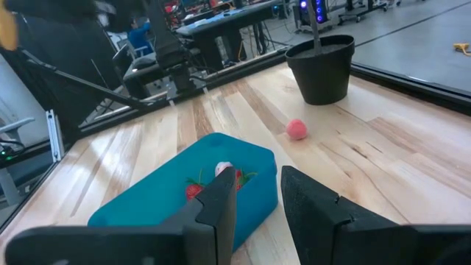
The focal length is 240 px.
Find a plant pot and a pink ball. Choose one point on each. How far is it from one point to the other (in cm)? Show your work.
Plant pot: at (321, 70), depth ≈ 40.2 cm
Pink ball: at (296, 129), depth ≈ 37.4 cm
Offset in the image plane ≈ 11.2 cm
Depth offset = 40.2 − 37.4 = 2.8 cm
Straight-line distance = √(offset in the image plane² + depth offset²) = √(11.2² + 2.8²) = 11.5 cm
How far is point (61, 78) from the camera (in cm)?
62.7
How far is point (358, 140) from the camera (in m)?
0.338
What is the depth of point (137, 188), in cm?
28.4
